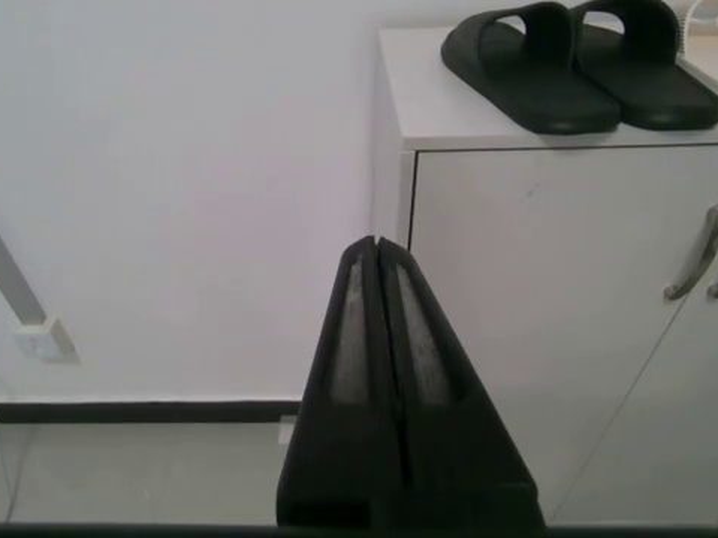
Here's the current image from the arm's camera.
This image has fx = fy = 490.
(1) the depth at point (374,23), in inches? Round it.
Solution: 20 in
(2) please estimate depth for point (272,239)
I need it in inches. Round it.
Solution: 25 in
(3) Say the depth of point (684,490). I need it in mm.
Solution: 624 mm
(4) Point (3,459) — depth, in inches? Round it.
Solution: 33 in
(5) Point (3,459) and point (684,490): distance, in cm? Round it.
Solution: 108 cm
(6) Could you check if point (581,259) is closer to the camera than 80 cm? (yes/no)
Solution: yes
